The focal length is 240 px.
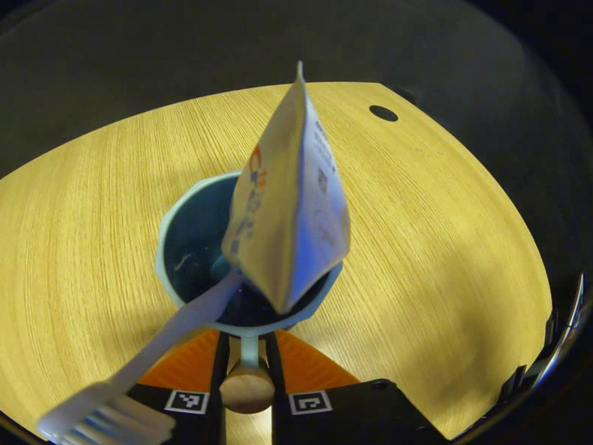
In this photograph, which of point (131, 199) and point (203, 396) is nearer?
point (203, 396)

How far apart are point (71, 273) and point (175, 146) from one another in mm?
234

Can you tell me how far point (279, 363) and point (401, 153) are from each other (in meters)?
0.368

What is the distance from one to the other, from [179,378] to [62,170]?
401mm

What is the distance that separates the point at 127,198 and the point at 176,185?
6.4 cm

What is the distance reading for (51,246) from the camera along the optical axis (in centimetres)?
17.7

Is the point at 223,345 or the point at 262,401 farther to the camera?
the point at 223,345

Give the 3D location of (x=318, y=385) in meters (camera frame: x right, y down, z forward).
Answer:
(0.012, 0.068, 0.070)

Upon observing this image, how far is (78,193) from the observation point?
0.724 feet

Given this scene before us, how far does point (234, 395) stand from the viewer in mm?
63

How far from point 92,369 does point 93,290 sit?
10.0 centimetres

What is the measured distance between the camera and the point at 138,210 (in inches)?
8.87

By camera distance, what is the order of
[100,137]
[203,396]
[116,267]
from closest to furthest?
[203,396]
[116,267]
[100,137]

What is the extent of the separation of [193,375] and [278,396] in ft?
0.116

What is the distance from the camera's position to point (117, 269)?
188 millimetres

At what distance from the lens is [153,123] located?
0.307m

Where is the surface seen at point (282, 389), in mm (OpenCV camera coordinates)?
(-1, 69, 68)

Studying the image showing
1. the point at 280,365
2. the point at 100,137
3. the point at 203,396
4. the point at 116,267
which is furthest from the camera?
the point at 100,137

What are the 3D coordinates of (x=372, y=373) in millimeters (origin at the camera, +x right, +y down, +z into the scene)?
(84, 161, 181)

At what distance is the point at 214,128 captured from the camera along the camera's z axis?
1.018 feet

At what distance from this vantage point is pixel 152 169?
0.257 metres

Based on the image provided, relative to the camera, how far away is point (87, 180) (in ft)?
0.766
